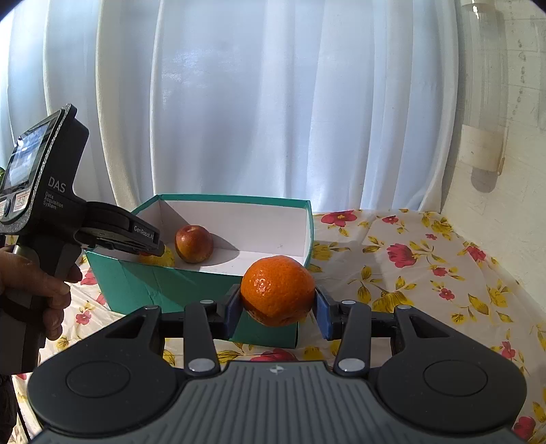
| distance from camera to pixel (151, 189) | 54.7 centimeters. |
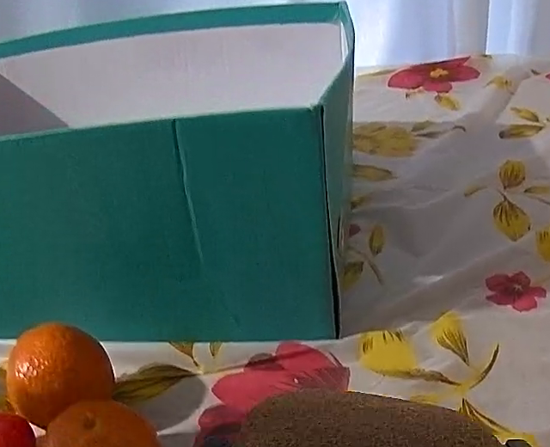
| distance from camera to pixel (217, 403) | 25.6 centimeters. |
